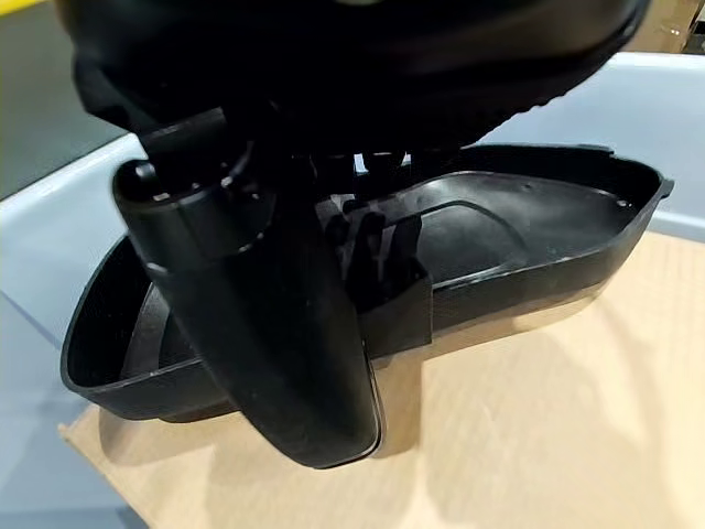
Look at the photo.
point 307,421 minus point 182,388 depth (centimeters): -7.0
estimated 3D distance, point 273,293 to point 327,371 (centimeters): 2.5
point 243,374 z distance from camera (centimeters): 6.9
